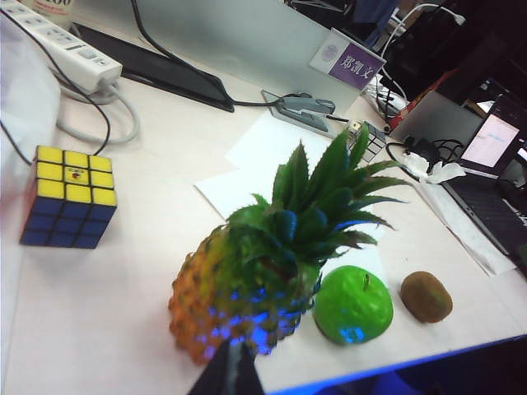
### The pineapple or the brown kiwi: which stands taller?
the pineapple

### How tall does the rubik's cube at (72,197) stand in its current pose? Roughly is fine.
approx. 6 centimetres

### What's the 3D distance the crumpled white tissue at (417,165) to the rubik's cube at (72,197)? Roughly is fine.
approx. 87 centimetres

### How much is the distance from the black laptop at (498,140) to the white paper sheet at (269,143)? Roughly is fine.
approx. 78 centimetres

